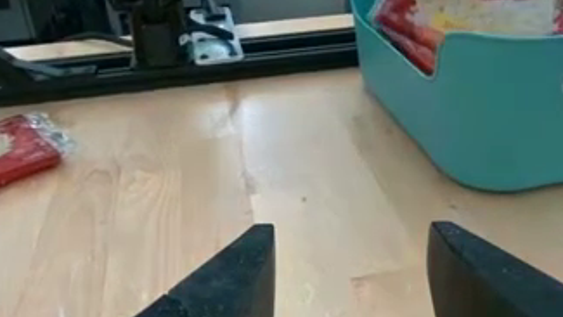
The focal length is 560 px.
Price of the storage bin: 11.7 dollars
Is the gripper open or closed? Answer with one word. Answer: Open
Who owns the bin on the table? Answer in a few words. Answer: Can't tell from the photo.
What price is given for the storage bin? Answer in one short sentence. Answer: The storage bin's price is 11.7 dollars.
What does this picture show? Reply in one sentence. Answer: A gripper's two dark fingers reach over a light wooden tabletop, with a teal bin holding packaged items at the right and a red package at the left.
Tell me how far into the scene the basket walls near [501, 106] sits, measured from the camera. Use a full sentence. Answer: The depth at the basket walls near [501, 106] is 33.9 centimeters.
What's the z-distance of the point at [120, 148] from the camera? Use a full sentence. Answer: The camera sees the point at [120, 148] at a depth of 46.9 centimeters.
